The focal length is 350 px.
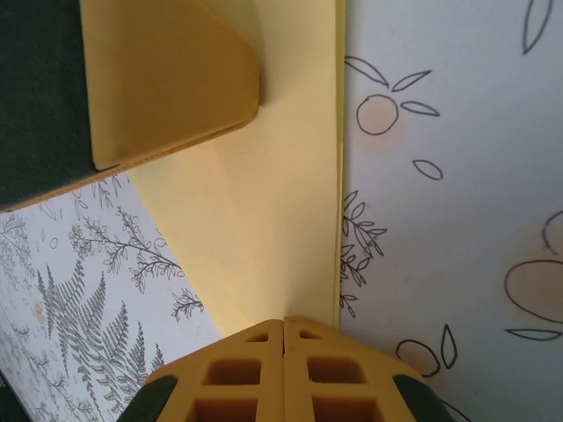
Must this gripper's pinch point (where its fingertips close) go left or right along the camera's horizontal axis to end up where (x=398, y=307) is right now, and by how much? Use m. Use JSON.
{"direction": "right", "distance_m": 0.024}

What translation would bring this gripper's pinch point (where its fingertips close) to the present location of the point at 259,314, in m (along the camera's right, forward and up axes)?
(-0.007, 0.007, 0.004)

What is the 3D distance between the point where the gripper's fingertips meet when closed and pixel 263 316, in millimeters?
9

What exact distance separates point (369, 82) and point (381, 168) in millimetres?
17

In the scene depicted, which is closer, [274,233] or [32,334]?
[274,233]

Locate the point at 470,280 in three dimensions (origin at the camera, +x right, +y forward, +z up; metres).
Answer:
(0.035, 0.065, -0.013)

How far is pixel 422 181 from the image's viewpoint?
6.6 cm

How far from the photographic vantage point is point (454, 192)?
0.06 metres

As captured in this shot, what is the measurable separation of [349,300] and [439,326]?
0.065ft

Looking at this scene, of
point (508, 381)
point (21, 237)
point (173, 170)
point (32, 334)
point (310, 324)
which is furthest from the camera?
point (32, 334)

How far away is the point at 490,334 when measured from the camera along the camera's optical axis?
6.5 cm

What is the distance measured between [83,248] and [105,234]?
0.086ft

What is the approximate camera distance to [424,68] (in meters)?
0.06

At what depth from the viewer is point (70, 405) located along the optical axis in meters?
0.23

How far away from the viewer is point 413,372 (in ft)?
0.21

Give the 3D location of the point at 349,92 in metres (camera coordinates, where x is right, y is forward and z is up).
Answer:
(0.014, 0.071, 0.024)

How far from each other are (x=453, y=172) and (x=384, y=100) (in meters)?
0.02

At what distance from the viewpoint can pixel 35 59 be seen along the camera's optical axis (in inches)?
1.94

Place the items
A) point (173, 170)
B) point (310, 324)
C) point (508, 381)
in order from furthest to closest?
point (173, 170) > point (310, 324) > point (508, 381)

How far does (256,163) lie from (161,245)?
5.7 centimetres

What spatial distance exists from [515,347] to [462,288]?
13 mm

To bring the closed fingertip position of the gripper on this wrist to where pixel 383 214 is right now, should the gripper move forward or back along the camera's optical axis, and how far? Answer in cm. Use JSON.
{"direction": "back", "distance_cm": 2.1}

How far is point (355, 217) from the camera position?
0.08 m

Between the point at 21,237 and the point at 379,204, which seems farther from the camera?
the point at 21,237

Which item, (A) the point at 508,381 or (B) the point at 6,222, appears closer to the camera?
(A) the point at 508,381

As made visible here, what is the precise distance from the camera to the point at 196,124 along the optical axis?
6.6cm

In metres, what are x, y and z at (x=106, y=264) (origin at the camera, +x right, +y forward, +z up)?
(-0.078, 0.153, -0.024)
